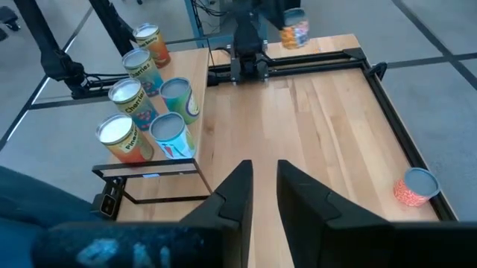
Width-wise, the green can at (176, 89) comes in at 6 cm.
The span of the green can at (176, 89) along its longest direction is 10 cm.
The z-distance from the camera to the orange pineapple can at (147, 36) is 60 cm.
